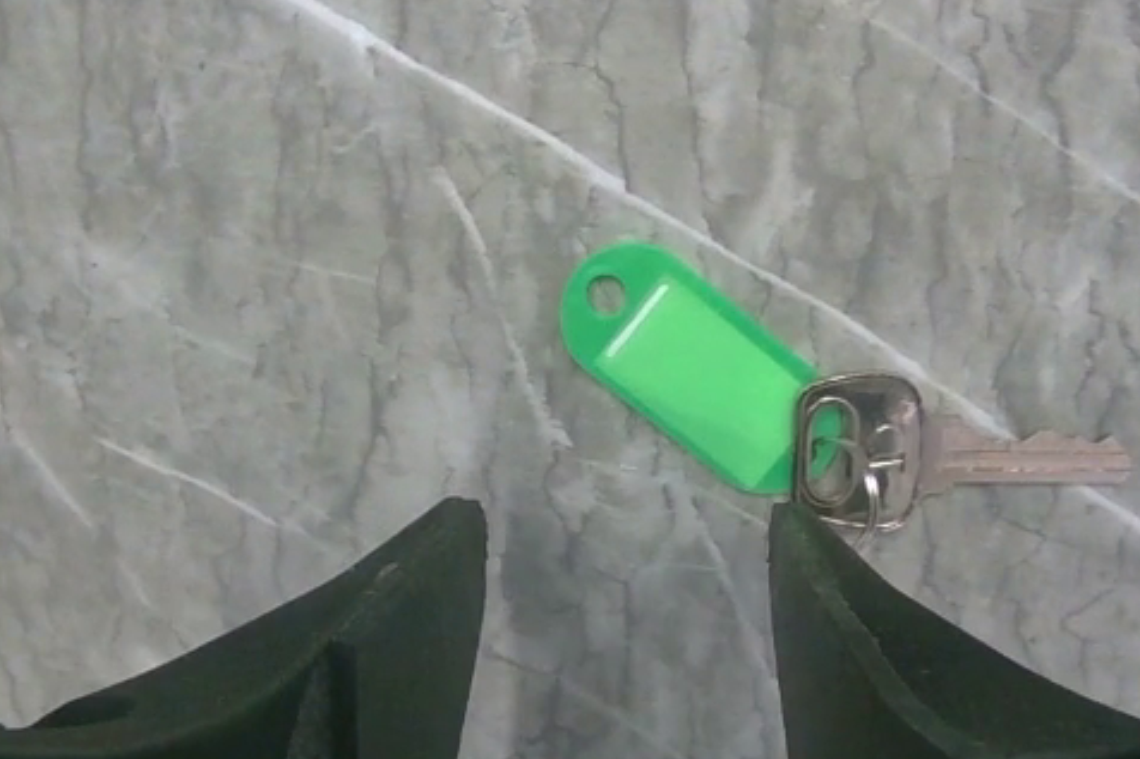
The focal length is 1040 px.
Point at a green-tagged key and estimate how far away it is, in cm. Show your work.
Location: (664, 341)
Edge pixels: (578, 271), (793, 443)
Apparent size = sqrt((793 - 578)**2 + (443 - 271)**2) = 275 px
Physical size ~ 4.2 cm
Depth = focal length * physical size / apparent size = 1040 * 4.2 / 275 = 15.9 cm
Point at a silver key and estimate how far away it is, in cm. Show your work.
Location: (882, 456)
Edge pixels: (796, 452), (1124, 452)
Apparent size = 1124 - 796 = 328 px
Physical size ~ 5.2 cm
Depth = focal length * physical size / apparent size = 1040 * 5.2 / 328 = 16.5 cm
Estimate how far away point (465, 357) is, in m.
0.163
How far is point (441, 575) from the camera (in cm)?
12.0
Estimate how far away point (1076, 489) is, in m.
0.164
